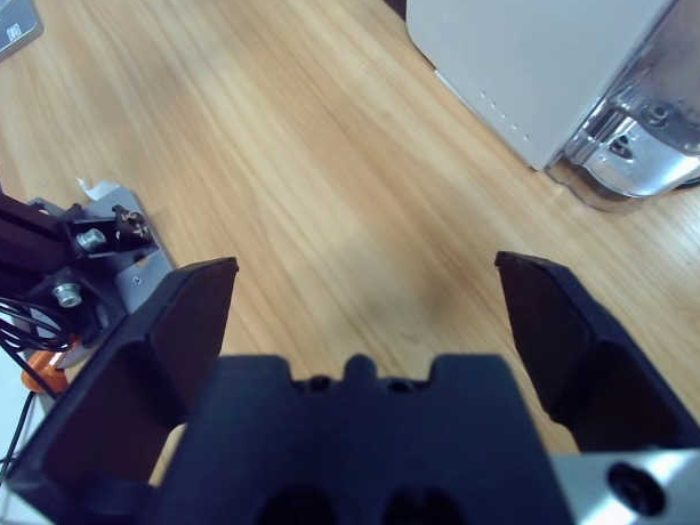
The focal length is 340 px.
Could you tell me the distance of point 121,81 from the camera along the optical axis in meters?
0.330

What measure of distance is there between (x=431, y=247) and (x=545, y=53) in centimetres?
13.2

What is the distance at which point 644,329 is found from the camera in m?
0.218

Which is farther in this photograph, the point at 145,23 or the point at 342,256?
the point at 145,23

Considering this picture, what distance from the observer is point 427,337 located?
0.761ft

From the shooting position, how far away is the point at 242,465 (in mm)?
45

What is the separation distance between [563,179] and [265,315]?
241mm

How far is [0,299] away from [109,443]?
0.220 meters

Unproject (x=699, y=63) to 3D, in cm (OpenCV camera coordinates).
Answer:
(15.1, -8.7, 13.8)

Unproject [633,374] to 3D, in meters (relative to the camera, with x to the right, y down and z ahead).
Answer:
(0.056, 0.022, 0.064)

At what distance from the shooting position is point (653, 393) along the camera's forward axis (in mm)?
60

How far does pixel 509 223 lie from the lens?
249 mm

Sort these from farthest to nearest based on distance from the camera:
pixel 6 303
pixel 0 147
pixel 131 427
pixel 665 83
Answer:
pixel 0 147
pixel 6 303
pixel 665 83
pixel 131 427

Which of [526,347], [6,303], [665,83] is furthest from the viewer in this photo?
[6,303]

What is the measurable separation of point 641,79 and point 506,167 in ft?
0.330

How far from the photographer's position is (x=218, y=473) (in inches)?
1.76

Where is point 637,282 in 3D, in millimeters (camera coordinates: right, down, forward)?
(199, 14, 227)

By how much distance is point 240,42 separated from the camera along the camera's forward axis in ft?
1.073

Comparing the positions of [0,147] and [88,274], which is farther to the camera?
[0,147]

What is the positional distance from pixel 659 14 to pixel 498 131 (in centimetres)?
13.2

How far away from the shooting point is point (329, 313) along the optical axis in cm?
24.4

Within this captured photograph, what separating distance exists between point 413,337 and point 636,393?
0.172 metres

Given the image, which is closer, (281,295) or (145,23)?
(281,295)
